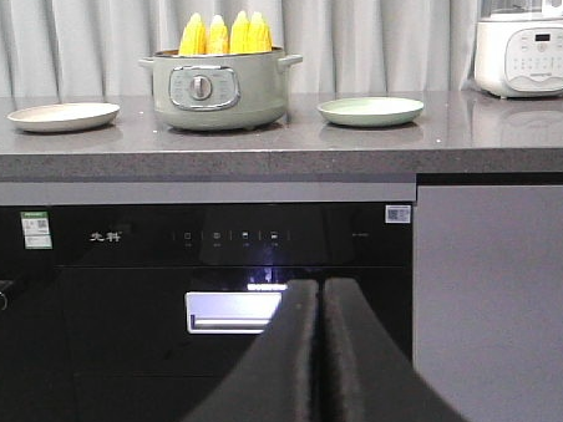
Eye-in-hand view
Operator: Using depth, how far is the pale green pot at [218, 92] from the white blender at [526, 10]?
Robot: 72.8 centimeters
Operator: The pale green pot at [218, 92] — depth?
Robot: 101.8 centimeters
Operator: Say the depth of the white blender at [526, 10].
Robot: 129.1 centimeters
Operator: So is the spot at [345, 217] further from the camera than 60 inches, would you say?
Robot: no
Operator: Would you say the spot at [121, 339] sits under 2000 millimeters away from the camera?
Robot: yes
